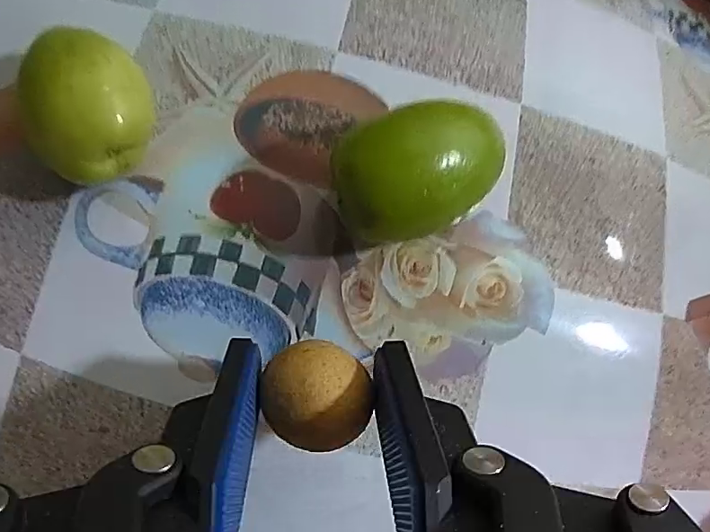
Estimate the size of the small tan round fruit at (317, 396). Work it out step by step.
Physical size ≈ 2.4 cm
Edge pixels: (283, 349), (349, 442)
Size in pixels = √((349 - 283)² + (442 - 349)²) = 114 px
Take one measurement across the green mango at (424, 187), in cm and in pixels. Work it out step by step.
Physical size ≈ 3.4 cm
Edge pixels: (405, 106), (435, 233)
Size in pixels = √((435 - 405)² + (233 - 106)²) = 130 px
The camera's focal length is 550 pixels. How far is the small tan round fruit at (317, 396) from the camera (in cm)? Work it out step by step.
Depth = focal length · physical size / size in pixels = 550 · 2.4 / 114 = 11.6 cm
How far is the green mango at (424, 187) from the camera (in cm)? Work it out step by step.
Depth = focal length · physical size / size in pixels = 550 · 3.4 / 130 = 14.4 cm
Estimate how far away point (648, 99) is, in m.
0.189
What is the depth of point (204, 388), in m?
0.143
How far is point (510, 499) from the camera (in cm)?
6.5
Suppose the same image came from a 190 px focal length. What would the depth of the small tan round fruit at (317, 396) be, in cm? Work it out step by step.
Depth = focal length · physical size / size in pixels = 190 · 2.4 / 114 = 4.0 cm
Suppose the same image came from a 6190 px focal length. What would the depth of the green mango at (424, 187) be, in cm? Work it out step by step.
Depth = focal length · physical size / size in pixels = 6190 · 3.4 / 130 = 161.9 cm
